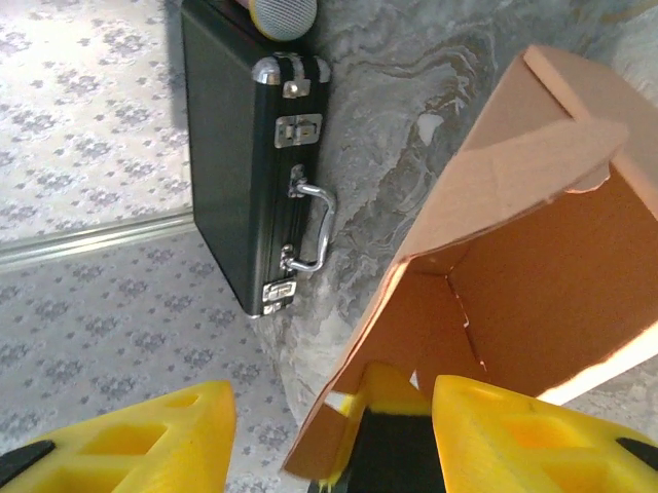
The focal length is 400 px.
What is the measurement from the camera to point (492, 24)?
202 mm

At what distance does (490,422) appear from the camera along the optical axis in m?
0.069

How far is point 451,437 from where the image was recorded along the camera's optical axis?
0.082 meters

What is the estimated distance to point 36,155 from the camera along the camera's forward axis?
1.990ft

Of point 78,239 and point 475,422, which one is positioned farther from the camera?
point 78,239

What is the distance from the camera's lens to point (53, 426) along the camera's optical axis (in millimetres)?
580

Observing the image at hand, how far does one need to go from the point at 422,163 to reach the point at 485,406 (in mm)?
213

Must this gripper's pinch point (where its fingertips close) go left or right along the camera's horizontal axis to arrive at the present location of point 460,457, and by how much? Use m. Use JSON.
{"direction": "right", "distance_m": 0.024}

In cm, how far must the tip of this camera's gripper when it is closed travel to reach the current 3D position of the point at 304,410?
52.8

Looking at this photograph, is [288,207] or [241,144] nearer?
[241,144]

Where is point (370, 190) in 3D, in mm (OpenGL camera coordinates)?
(32, 45, -322)

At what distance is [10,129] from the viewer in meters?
0.561

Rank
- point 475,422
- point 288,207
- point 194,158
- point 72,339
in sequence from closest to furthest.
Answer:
point 475,422
point 288,207
point 194,158
point 72,339

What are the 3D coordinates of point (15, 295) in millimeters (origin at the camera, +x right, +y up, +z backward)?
(-538, -83, -679)

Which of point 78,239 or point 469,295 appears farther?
point 78,239

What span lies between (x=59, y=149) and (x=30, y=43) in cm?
16.6

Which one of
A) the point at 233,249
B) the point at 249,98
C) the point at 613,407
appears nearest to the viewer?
the point at 613,407

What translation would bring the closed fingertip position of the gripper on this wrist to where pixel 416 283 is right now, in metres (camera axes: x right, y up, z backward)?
(0.052, 0.013, -0.155)

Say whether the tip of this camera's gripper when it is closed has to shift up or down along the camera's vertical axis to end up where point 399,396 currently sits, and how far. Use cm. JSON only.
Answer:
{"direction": "down", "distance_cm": 3.4}

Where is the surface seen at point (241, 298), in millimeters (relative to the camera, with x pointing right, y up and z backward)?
(-105, -60, -472)

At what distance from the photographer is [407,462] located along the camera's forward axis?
0.551 feet

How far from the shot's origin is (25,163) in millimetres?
608

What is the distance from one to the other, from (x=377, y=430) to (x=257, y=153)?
0.241 m

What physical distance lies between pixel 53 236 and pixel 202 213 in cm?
40.2

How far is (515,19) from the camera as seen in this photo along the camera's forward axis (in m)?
0.191

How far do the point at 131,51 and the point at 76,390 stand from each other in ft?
1.682

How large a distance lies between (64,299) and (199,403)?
762 mm
